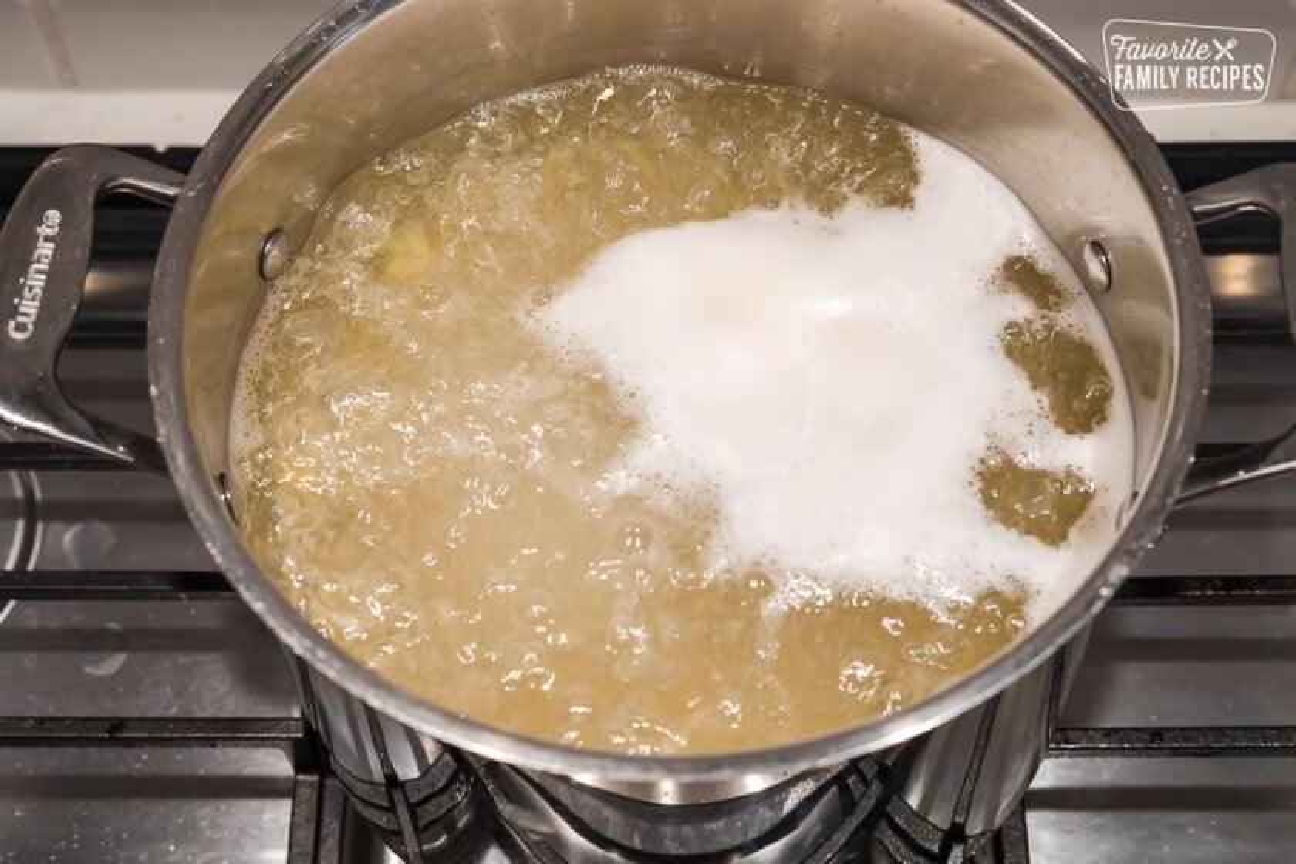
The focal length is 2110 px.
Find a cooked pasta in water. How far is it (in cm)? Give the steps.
Location: (675, 418)
Opposite edges: (236, 412), (1131, 425)
Apparent size = sqrt((1131 - 236)^2 + (425 - 412)^2) = 895 px
Physical size: about 22.8 cm
Distance from the camera = focal length * physical size / apparent size = 2110 * 22.8 / 895 = 53.8 cm
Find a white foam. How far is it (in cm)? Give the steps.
Location: (846, 386)
Opposite edges: (573, 284), (1128, 488)
Apparent size = sqrt((1128 - 573)^2 + (488 - 284)^2) = 591 px
Physical size: about 15.3 cm
Distance from the camera = focal length * physical size / apparent size = 2110 * 15.3 / 591 = 54.6 cm
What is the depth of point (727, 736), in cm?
48.4
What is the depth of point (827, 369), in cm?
54.5
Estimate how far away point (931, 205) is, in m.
0.572
